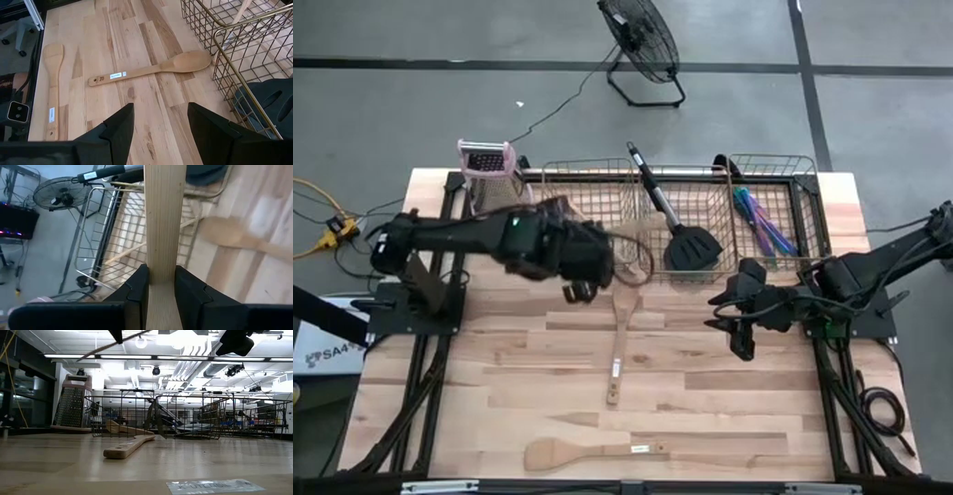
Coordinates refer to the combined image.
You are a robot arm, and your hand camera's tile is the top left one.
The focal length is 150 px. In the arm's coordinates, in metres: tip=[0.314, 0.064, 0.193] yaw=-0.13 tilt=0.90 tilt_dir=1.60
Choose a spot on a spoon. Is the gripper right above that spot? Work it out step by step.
Spoon: at (151, 69)
Spot straight below the gripper: (176, 144)
Error right in the image ≈ -0.045 m
Error up in the image ≈ 0.174 m
Image right, in the arm's axes = (cos(yaw), sin(yaw)) = (cos(-0.13), sin(-0.13)) = (0.992, -0.130)
Image up, in the arm's axes = (-sin(yaw), cos(yaw)) = (0.130, 0.992)
Move = error right * image right + error up * image up = -0.045 * (0.992, -0.130) + 0.174 * (0.130, 0.992) = (-0.022, 0.178) m
Goal = tip + move = (0.314, 0.064) + (-0.022, 0.178) = (0.292, 0.242) m
Length of the move = sqrt((-0.022)^2 + 0.178^2) = 0.179 m
Lined up (within 0.02 m)? 0.179 >= 0.02, so no
